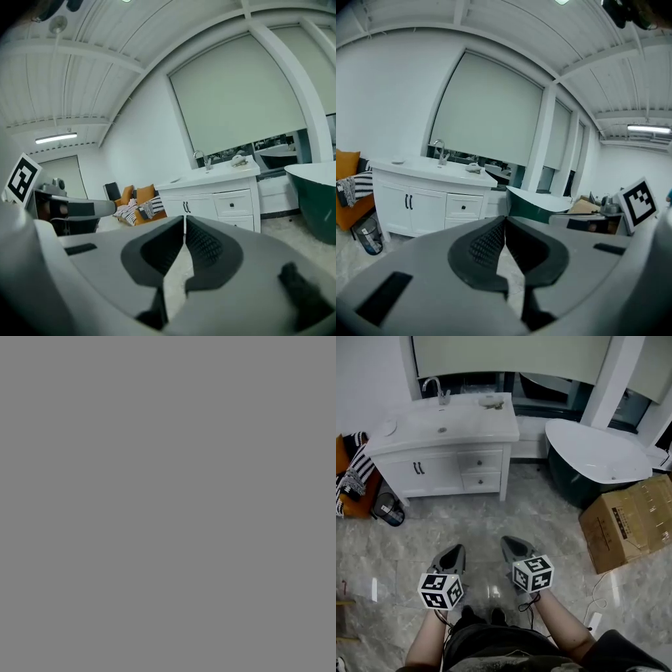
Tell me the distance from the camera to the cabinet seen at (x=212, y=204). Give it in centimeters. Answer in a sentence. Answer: From the viewpoint of this photo, the cabinet seen at (x=212, y=204) is 75.6 centimeters away.
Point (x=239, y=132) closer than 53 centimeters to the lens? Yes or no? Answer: No
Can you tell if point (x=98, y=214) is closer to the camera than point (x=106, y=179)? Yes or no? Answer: Yes
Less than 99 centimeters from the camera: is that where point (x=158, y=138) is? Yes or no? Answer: No
